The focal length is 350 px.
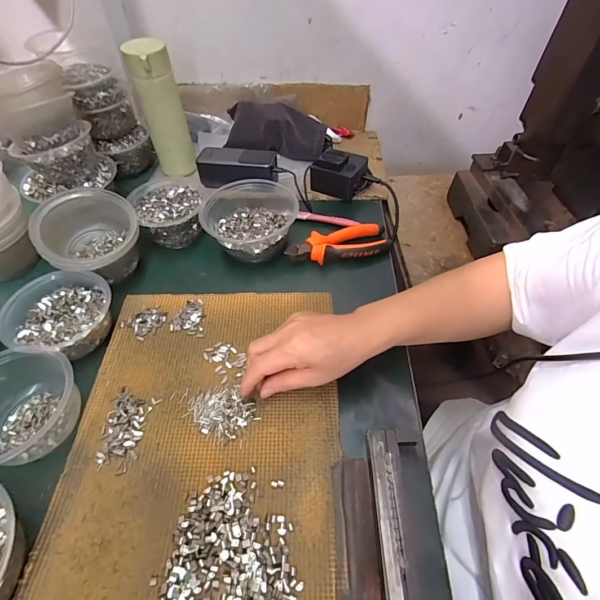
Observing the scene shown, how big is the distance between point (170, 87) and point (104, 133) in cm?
14.4

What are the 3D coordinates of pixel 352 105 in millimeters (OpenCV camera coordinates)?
(102, -378, 684)

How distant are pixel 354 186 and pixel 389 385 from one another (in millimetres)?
336

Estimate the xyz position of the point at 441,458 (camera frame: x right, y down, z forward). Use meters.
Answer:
(0.169, 0.190, 0.421)

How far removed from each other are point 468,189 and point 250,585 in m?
0.55

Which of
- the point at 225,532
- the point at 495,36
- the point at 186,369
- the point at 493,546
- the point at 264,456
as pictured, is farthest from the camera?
the point at 495,36

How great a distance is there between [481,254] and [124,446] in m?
0.51

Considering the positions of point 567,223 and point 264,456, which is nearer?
point 264,456

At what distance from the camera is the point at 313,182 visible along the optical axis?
588mm

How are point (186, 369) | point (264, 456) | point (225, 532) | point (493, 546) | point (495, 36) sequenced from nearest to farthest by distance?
point (493, 546)
point (225, 532)
point (264, 456)
point (186, 369)
point (495, 36)

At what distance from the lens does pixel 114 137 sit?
59.8 cm

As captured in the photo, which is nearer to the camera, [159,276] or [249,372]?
[249,372]

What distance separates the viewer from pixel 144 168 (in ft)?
2.11

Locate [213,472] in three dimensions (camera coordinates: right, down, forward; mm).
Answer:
(-81, 161, 327)

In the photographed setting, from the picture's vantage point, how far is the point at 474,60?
60.4cm

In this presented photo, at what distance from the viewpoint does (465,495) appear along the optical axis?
0.34 meters

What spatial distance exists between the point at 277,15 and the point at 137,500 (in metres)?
0.73

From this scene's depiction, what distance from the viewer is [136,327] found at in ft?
1.40

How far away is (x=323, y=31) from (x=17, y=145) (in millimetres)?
502

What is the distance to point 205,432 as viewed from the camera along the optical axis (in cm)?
35.0

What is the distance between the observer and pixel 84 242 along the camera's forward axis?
1.597 ft

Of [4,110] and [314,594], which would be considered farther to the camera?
[4,110]

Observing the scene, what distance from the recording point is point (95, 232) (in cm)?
49.4
